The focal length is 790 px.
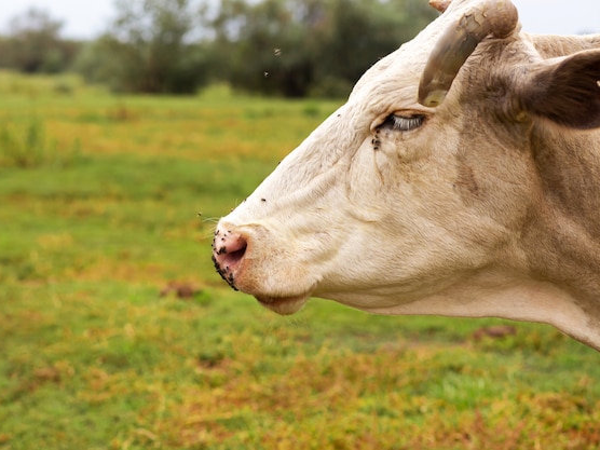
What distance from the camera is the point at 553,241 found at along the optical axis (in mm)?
2467

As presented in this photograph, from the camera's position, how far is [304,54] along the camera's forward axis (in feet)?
98.9

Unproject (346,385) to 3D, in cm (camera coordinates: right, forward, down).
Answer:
(30, 513, 104)

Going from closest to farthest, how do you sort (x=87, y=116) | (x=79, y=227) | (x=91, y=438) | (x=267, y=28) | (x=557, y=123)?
(x=557, y=123) < (x=91, y=438) < (x=79, y=227) < (x=87, y=116) < (x=267, y=28)

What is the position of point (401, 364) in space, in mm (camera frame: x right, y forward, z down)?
(702, 5458, 958)

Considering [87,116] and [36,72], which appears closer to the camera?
[87,116]

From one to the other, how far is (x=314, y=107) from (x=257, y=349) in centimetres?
1654

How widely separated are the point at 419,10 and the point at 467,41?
14.7m

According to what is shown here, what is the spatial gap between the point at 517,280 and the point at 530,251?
0.18m

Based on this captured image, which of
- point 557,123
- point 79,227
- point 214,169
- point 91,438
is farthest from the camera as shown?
point 214,169

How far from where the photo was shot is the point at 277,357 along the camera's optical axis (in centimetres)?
562

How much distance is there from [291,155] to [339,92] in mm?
26352

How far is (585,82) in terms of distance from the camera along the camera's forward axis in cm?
213

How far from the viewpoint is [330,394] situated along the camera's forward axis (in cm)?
499

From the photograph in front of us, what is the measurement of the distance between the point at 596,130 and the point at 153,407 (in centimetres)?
353

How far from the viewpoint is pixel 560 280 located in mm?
2547

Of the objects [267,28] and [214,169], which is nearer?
[214,169]

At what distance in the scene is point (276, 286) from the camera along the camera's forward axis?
8.08 ft

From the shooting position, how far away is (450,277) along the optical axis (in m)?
2.63

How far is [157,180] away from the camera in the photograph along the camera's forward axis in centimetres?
1245

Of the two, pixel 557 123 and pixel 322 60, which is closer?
pixel 557 123

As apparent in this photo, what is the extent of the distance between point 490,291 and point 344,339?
345 cm

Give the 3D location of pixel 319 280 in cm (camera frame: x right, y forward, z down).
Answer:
(6, 254, 18)
